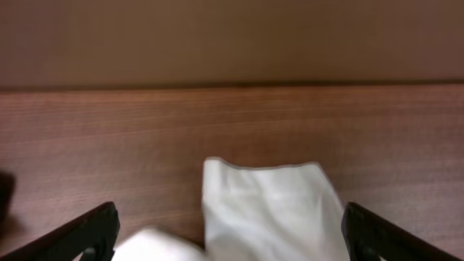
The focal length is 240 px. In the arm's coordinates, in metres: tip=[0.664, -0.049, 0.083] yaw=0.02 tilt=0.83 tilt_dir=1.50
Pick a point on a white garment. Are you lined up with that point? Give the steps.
White garment: at (272, 209)
Going straight down, the gripper lands at: (219, 217)
Error right in the picture ≈ 0.042 m
Error up in the picture ≈ 0.006 m
Picture right, in the arm's axes = (cos(yaw), sin(yaw)) = (cos(0.02), sin(0.02)) = (1.000, 0.020)
Picture up, in the arm's axes = (-sin(yaw), cos(yaw)) = (-0.020, 1.000)
Move = error right * picture right + error up * picture up = 0.042 * (1.000, 0.020) + 0.006 * (-0.020, 1.000) = (0.042, 0.007) m
New position = tip + move = (0.664, -0.049) + (0.042, 0.007) = (0.706, -0.042) m
Distance to move = sqrt(0.042^2 + 0.007^2) = 0.043 m
Lined up (within 0.02 m)? 0.043 >= 0.02, so no
